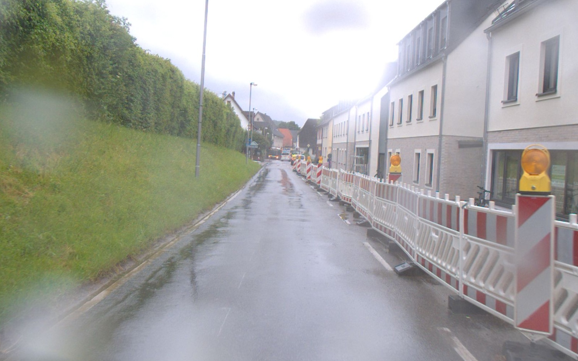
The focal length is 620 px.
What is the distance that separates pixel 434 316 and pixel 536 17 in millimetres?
13907

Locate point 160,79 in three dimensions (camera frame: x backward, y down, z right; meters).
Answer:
(-28.98, -4.57, -6.08)

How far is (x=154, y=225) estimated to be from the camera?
11.1 meters

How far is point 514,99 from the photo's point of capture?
18.1 m

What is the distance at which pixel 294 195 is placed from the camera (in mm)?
70249

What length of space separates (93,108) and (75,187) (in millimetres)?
11228

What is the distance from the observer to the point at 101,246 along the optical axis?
816 centimetres

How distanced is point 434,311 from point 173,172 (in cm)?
1404

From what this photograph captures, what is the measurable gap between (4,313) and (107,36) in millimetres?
16663

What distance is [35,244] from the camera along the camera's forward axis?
6871mm

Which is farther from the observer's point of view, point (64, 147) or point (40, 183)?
point (64, 147)

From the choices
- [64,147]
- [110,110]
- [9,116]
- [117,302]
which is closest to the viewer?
[117,302]

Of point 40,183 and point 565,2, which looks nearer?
point 40,183

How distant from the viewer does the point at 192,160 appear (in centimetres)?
2595

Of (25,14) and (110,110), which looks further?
(110,110)

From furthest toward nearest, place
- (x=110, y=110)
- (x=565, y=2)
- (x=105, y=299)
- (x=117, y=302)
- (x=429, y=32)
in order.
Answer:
(x=429, y=32) > (x=110, y=110) > (x=565, y=2) > (x=117, y=302) > (x=105, y=299)

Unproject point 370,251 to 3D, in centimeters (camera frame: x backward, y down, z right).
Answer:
(-1218, 131, 157)

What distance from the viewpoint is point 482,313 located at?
5098 millimetres

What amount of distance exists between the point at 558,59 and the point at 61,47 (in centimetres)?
1249

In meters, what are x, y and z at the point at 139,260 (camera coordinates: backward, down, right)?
(-8.95, 1.11, -2.17)

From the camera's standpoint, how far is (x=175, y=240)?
1173cm

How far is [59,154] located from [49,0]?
17.7ft

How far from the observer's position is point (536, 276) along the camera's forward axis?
4962 mm
